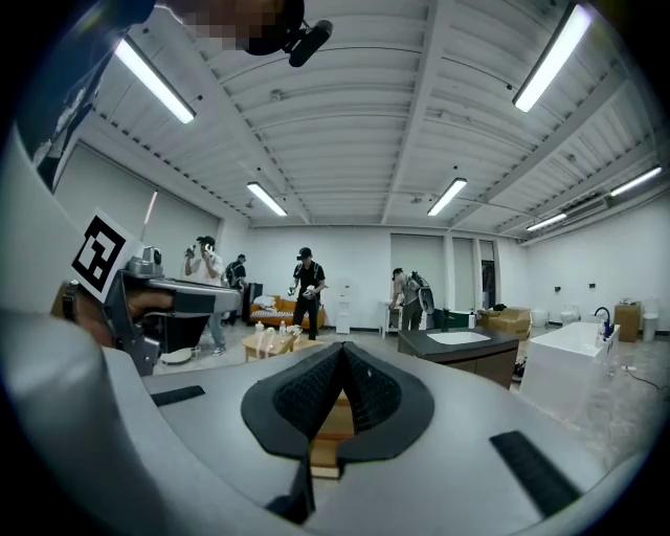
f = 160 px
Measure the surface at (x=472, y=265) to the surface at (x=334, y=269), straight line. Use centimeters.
385.2
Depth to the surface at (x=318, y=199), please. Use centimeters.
317.2
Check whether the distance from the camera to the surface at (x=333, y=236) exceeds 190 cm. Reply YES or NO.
YES
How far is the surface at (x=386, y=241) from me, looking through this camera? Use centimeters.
392.0
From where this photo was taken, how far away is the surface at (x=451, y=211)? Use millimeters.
3155
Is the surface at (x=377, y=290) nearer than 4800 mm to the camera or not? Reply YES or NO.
YES
